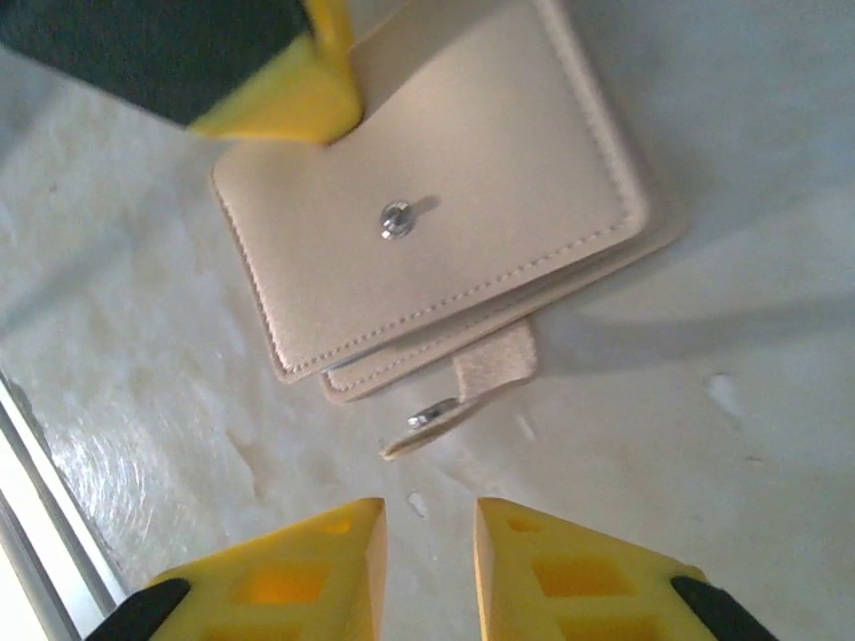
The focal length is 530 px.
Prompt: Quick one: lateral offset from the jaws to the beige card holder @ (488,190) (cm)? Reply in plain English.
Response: Laterally, the beige card holder @ (488,190) lies away from the gripper tips by 1.3 centimeters to the right.

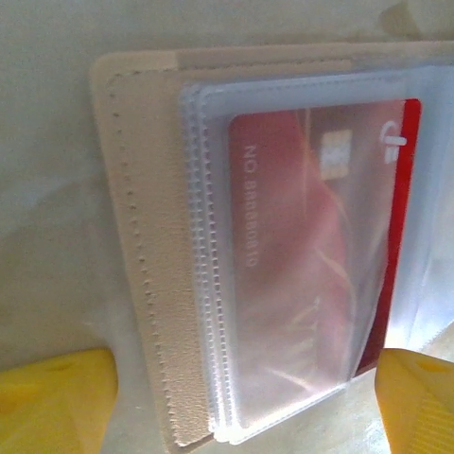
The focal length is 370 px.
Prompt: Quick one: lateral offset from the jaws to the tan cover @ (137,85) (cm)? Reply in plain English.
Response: Laterally, the tan cover @ (137,85) lies away from the gripper tips by 2.1 centimeters to the left.

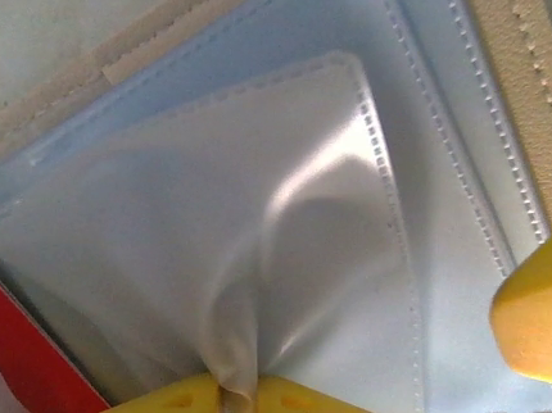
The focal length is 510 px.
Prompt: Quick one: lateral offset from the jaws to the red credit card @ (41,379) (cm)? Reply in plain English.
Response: Laterally, the red credit card @ (41,379) lies away from the gripper tips by 3.2 centimeters to the left.

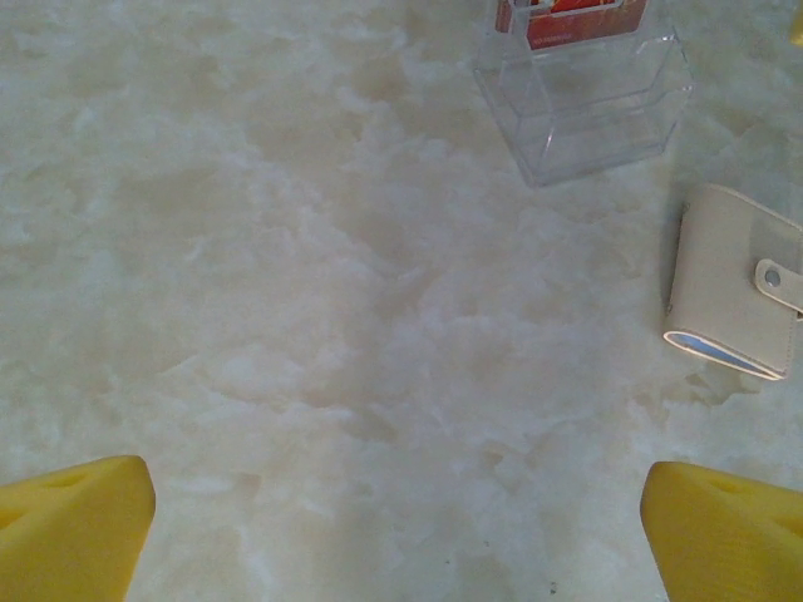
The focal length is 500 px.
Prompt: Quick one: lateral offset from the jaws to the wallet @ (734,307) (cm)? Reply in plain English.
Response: Laterally, the wallet @ (734,307) lies away from the gripper tips by 19.3 centimeters to the right.

